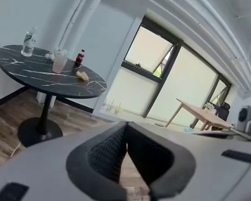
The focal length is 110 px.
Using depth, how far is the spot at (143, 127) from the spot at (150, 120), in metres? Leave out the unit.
2.21
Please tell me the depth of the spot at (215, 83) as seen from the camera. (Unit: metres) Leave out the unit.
2.40
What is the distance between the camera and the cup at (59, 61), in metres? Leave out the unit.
0.51
